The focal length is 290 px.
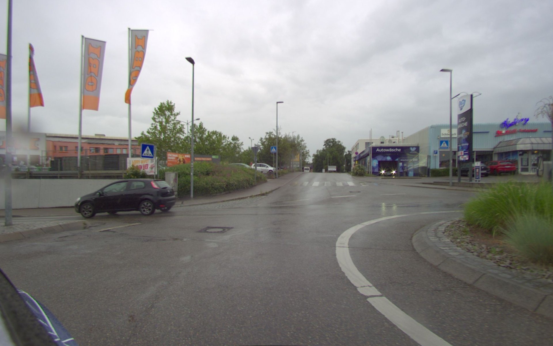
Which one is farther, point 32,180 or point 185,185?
point 32,180

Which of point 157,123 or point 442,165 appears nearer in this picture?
point 442,165

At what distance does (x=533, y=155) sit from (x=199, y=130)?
45.8 meters

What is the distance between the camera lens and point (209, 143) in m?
57.8

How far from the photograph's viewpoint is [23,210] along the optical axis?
17929 mm

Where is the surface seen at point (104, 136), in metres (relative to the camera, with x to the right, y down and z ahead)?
(-43.85, -8.99, 75.33)

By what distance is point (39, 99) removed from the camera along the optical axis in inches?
752

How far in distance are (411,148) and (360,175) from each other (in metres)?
10.3

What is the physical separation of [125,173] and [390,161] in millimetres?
35210

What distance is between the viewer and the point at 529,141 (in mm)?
29170

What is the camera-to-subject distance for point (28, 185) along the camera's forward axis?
59.4 ft

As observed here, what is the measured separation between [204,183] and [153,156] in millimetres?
3453

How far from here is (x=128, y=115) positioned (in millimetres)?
16999

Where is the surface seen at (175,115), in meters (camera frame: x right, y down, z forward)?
(-13.83, -7.93, 41.24)

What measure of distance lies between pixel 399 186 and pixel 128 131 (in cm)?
1886

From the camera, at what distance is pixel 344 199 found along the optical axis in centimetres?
1538

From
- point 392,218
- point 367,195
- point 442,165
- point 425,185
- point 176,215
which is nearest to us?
point 392,218

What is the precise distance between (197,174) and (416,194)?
13986mm

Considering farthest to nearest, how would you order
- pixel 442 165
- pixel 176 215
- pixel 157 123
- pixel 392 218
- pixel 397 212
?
1. pixel 157 123
2. pixel 442 165
3. pixel 176 215
4. pixel 397 212
5. pixel 392 218

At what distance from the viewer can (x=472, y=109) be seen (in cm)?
2083

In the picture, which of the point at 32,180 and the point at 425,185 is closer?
the point at 32,180

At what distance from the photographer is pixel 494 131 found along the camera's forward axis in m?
34.0

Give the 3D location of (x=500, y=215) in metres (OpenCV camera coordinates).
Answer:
(4.78, 0.89, 6.01)
